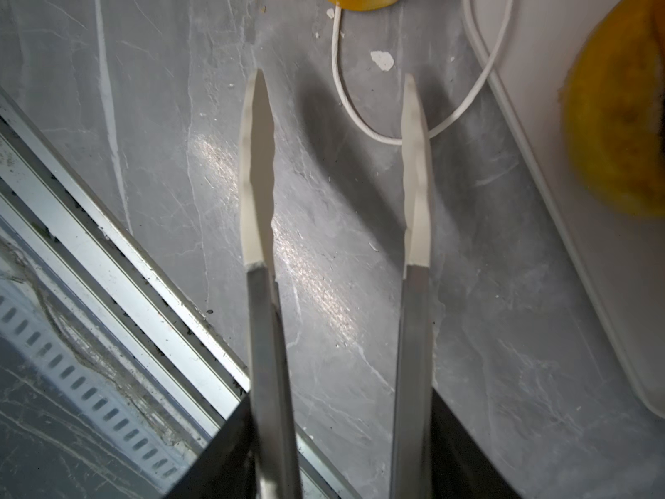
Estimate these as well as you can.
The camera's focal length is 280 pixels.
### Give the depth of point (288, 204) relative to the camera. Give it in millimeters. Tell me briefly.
From the lens, point (288, 204) is about 178 mm away.

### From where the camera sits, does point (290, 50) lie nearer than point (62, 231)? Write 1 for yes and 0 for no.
1

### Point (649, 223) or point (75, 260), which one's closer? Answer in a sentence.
When point (75, 260) and point (649, 223) are compared by distance to the camera, the closer is point (649, 223).

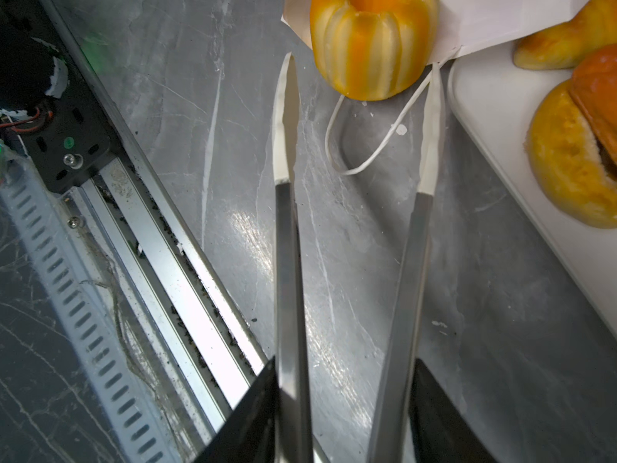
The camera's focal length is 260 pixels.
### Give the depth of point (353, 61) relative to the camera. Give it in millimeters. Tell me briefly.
From the lens, point (353, 61) is about 164 mm away.

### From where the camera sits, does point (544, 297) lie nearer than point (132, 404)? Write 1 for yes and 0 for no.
1

